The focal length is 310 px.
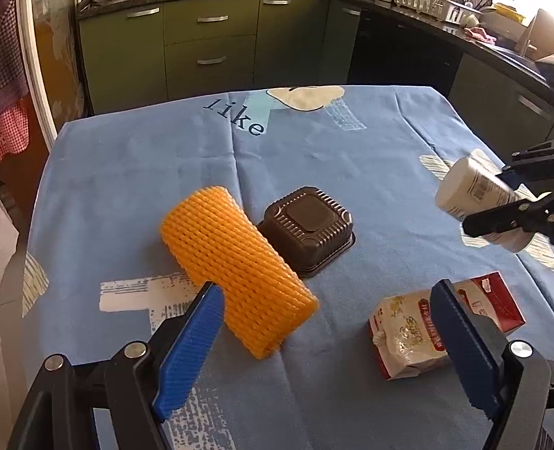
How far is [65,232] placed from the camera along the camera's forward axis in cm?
25.3

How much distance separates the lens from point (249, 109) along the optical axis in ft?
1.241

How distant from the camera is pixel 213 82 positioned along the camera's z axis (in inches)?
56.52

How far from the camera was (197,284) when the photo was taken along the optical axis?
0.216m

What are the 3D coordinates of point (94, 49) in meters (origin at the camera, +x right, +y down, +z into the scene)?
(-0.855, -0.749, 1.050)

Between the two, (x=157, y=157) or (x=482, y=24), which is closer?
(x=157, y=157)

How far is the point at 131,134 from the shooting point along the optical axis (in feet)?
1.112

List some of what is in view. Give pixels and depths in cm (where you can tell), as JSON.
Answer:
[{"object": "milk carton", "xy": [427, 329]}, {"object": "brown tray", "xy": [309, 228], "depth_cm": 23.9}, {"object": "orange foam net", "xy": [236, 268]}, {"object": "bench", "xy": [135, 178], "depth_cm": 30.3}]

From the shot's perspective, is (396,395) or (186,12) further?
(186,12)

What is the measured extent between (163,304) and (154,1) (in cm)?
137.5

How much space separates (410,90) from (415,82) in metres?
0.724

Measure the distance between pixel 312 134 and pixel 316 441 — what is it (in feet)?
1.091

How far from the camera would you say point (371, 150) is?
36.5 centimetres

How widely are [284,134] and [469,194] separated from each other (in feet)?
0.797

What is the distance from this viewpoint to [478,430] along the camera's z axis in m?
0.150

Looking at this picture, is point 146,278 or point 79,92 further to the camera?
point 79,92

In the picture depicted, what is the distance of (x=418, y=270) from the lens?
0.247 m

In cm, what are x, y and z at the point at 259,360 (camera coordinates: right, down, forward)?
(-1.4, 9.1, 19.6)
